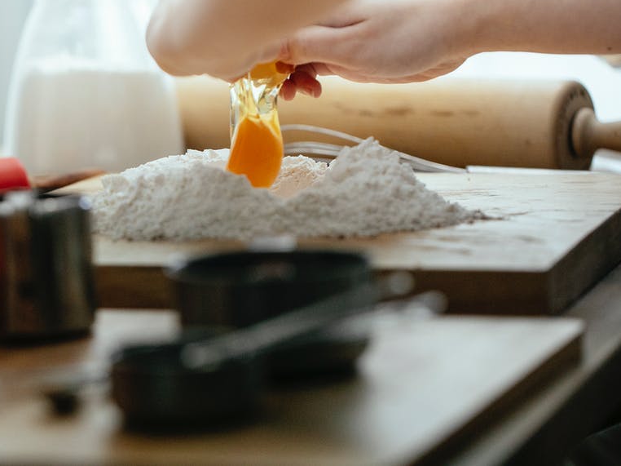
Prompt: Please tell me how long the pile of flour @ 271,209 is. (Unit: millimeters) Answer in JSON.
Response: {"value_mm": 260}

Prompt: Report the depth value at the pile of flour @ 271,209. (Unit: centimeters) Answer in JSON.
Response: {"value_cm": 115.7}

